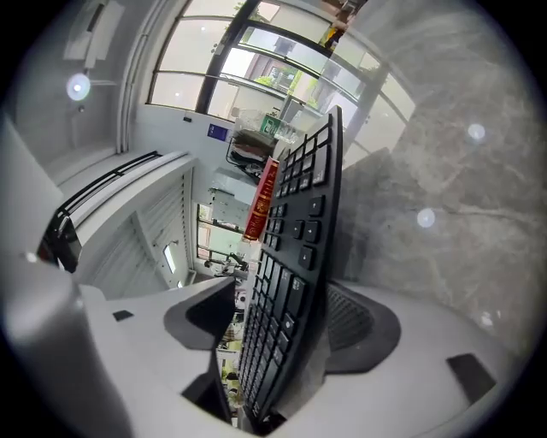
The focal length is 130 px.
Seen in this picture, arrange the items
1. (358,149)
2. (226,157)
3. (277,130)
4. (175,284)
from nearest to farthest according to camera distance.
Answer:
(358,149)
(277,130)
(226,157)
(175,284)

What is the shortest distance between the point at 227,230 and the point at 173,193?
225.9cm

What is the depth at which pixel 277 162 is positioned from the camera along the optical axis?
32.8 cm

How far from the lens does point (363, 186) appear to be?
0.097 meters

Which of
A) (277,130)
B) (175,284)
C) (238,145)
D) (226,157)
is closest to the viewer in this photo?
(277,130)

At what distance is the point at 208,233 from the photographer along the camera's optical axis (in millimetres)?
4619

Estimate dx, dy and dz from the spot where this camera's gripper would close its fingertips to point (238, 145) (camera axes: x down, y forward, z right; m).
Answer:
(-1.428, 2.210, -0.732)

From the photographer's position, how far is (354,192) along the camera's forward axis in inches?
4.19

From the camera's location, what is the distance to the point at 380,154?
0.282 ft

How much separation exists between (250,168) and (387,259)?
285.8cm

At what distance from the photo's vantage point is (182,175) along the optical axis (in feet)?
9.663

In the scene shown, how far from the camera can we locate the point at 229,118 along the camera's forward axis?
8.376 feet

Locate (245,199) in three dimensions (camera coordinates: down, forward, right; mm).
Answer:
(-375, 2999, -705)

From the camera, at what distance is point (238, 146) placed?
2.321 metres

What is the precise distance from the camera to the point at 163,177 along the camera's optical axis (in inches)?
71.16

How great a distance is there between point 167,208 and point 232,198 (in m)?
1.695

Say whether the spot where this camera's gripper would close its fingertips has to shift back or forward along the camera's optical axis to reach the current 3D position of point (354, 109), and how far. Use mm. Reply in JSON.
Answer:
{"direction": "forward", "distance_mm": 23}

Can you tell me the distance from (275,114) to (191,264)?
20.847 feet

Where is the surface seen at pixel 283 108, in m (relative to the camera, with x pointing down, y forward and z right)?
(-2.117, 2.116, 0.154)

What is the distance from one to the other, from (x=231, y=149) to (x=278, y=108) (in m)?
1.434

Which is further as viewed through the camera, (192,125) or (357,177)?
(192,125)

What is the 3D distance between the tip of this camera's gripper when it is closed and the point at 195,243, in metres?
5.611

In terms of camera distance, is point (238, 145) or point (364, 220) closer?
point (364, 220)

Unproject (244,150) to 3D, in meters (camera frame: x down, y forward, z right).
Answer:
(-1.283, 2.339, -0.600)

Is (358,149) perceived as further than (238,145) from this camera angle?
No

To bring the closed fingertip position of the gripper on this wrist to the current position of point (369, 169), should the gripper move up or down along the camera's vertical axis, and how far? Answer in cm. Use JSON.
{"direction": "up", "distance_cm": 9.3}

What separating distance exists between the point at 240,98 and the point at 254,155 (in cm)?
154.9
